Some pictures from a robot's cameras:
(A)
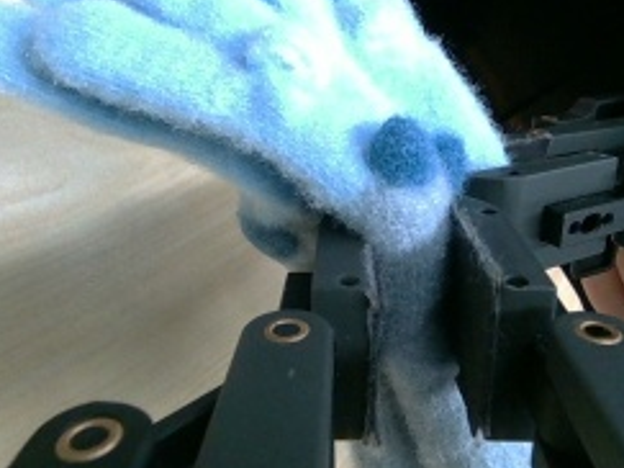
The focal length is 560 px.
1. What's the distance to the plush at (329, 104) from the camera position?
I'd estimate 3.4 in.
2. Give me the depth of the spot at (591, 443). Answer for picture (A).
The depth is 2.1 in.
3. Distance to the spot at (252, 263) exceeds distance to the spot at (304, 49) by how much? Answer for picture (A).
Approximately 4.8 in.
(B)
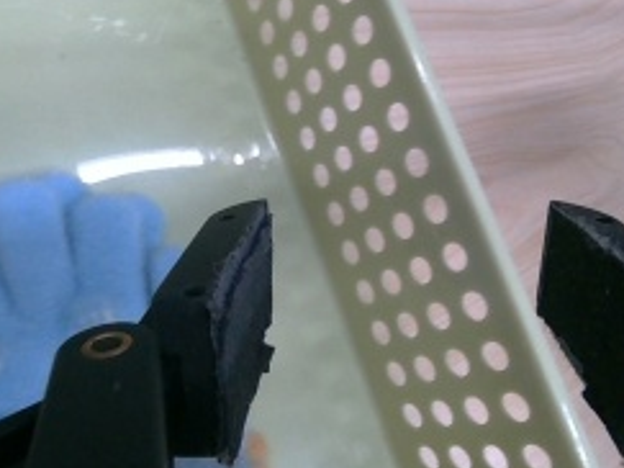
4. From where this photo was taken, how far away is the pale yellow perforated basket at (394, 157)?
6.7 in, roughly.
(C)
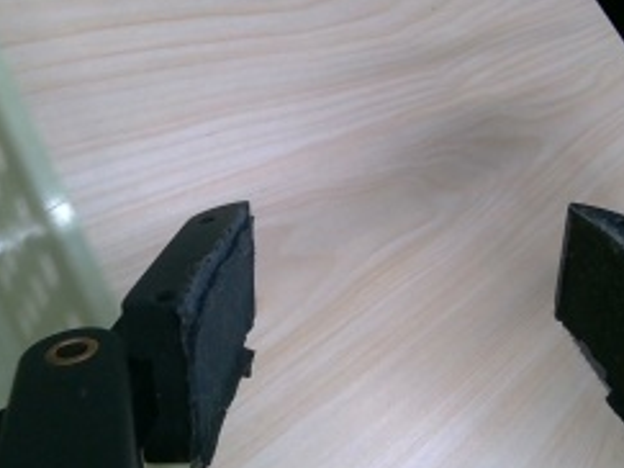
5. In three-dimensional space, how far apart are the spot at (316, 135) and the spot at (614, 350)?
Best guess: 8.3 in.
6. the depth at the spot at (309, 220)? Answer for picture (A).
It's about 3.8 in away.
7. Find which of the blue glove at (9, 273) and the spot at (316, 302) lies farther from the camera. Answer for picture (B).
Probably the spot at (316, 302).
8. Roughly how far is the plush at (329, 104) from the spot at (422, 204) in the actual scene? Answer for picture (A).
About 0.9 in, straight-line.
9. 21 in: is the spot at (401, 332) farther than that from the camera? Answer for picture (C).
No
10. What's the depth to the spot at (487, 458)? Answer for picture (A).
Approximately 3.3 in.
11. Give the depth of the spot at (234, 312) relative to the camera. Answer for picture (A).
Around 7.6 in.
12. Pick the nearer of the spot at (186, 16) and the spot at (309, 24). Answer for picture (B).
The spot at (309, 24) is nearer.
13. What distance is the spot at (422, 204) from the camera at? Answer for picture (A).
It's roughly 3.5 in from the lens.
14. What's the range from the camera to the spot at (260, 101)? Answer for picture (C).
That's 10.4 in.
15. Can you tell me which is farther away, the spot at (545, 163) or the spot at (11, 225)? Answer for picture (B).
The spot at (545, 163), by depth.
